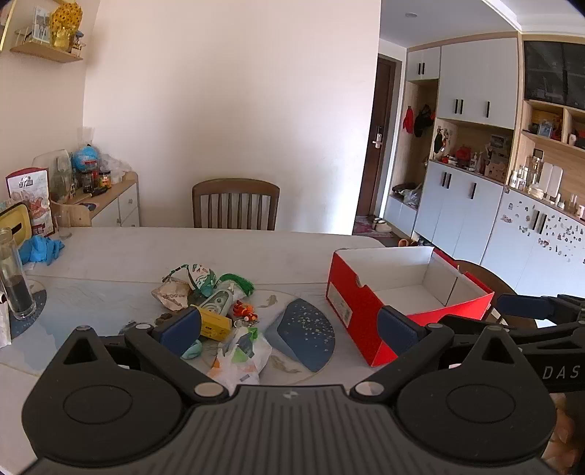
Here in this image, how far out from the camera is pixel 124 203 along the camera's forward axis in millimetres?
1089

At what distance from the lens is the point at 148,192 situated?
4.356 feet

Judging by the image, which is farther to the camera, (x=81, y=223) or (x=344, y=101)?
(x=344, y=101)

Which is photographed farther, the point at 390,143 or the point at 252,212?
the point at 390,143

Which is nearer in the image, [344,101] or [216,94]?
[216,94]

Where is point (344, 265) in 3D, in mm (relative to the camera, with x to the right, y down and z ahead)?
(98, 39, 484)

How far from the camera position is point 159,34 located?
3.190 feet

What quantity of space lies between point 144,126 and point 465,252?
2.537m

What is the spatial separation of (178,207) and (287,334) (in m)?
1.183

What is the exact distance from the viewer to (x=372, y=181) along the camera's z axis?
10.885 ft

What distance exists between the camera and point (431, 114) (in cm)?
266.5

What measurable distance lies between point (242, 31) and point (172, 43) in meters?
0.362

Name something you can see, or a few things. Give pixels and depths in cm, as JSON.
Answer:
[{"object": "single red box", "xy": [402, 292], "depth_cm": 59.6}]

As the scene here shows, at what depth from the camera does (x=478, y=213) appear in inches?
73.95

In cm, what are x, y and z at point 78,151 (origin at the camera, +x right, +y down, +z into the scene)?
(-106.4, -46.3, 101.0)

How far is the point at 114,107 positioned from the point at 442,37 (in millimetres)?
2949

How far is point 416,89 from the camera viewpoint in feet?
8.823

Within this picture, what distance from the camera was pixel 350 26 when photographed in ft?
3.787
